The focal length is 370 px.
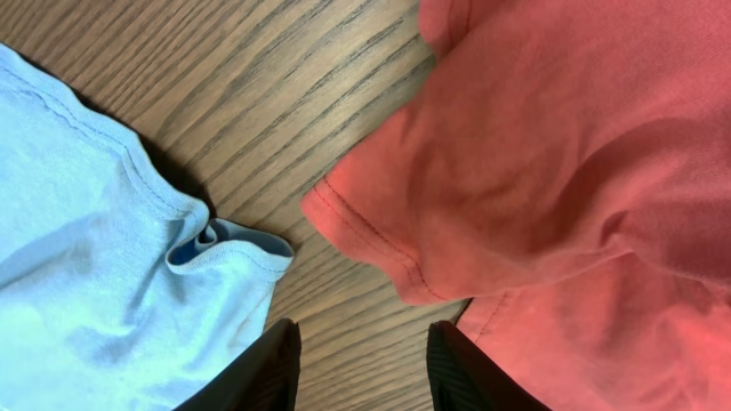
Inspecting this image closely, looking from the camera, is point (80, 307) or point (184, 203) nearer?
point (184, 203)

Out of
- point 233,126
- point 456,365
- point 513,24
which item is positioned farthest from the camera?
point 233,126

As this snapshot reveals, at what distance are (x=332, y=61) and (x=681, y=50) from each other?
0.375ft

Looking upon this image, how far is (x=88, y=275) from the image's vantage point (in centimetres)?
19.1

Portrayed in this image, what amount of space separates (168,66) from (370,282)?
0.441 feet

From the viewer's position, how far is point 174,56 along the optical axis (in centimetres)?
15.5

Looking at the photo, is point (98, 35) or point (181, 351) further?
point (181, 351)

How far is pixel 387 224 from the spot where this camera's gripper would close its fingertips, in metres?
0.075

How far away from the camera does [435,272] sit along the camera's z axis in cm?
16.5

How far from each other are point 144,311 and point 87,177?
0.246 ft

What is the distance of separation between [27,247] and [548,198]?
26.6 centimetres

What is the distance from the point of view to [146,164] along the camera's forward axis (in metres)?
0.167

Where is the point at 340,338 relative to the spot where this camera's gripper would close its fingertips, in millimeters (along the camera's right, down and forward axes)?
(-11, 39, 108)

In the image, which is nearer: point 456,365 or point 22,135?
point 456,365

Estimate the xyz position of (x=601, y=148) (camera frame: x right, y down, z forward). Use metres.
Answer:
(0.082, -0.019, 0.127)

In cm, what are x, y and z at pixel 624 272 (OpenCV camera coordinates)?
(10.8, 2.8, 15.2)

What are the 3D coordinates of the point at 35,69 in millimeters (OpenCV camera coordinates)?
(-145, -60, 163)

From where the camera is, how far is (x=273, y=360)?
0.073 meters

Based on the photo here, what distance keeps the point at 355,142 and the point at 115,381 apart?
211 mm

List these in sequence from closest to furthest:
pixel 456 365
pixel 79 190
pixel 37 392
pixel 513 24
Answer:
pixel 456 365, pixel 513 24, pixel 79 190, pixel 37 392

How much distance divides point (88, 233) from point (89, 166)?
3.7 centimetres

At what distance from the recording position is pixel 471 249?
0.510ft

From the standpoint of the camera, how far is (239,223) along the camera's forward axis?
18.2 cm

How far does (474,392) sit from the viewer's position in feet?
0.200

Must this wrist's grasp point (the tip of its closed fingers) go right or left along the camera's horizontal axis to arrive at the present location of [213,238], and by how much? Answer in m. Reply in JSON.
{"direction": "left", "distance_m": 0.074}

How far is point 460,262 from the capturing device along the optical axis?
0.159m

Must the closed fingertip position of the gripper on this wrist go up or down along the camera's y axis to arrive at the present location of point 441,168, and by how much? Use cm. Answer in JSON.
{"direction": "up", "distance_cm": 4.9}
